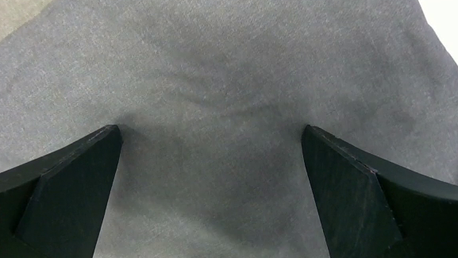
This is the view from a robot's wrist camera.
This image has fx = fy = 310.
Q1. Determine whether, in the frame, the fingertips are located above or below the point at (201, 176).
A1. Above

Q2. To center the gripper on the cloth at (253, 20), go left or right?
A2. Right

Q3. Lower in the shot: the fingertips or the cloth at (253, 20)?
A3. The fingertips

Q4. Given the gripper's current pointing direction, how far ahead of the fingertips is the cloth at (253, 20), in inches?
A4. 1.4 in

